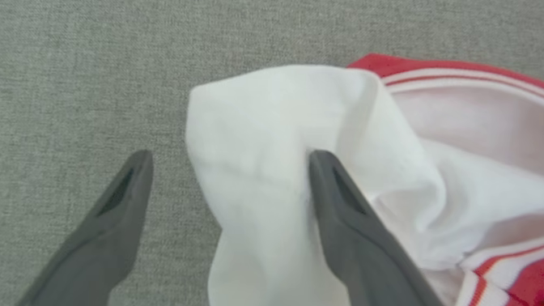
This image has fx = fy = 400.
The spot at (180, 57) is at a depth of 14.6 centimeters.
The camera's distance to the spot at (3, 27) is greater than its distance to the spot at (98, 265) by 6.7 centimeters.
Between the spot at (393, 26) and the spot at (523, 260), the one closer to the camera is the spot at (523, 260).
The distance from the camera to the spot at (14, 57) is 13.9 centimeters.
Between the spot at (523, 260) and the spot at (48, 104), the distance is 16.6 centimeters.
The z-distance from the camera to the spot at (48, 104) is 13.7 centimeters.
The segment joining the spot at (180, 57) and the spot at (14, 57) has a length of 6.5 centimeters.
